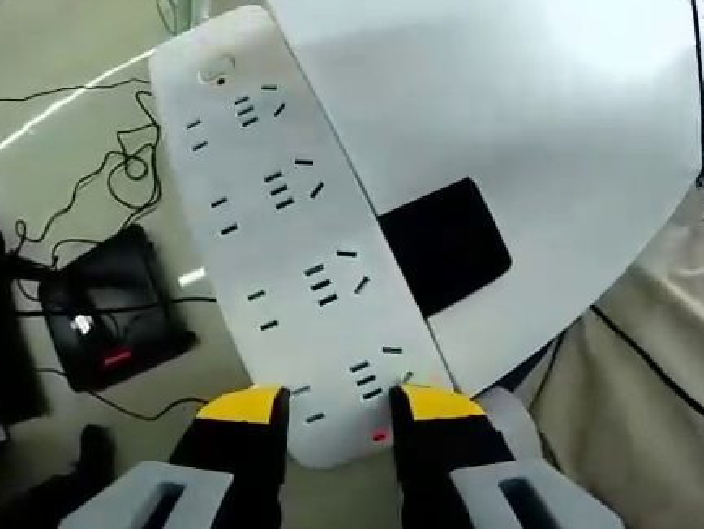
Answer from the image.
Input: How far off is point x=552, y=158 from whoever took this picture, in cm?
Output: 17.0
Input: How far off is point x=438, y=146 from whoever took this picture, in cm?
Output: 15.9
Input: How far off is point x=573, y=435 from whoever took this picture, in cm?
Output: 23.4
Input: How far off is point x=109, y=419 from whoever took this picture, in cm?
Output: 75.2
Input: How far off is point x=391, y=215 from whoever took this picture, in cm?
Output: 15.0
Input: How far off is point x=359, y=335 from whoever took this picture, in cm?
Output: 13.0
